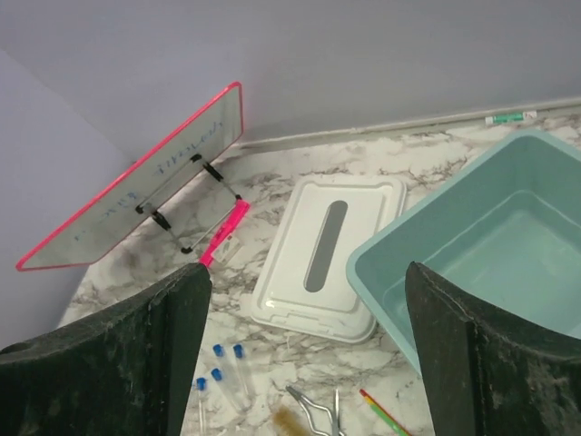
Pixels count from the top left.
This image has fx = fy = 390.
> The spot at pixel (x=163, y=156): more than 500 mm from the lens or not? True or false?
true
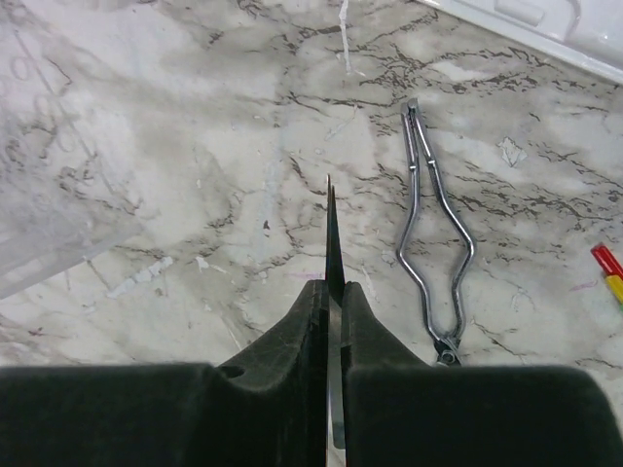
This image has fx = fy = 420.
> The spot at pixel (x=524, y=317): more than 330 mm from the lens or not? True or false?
false
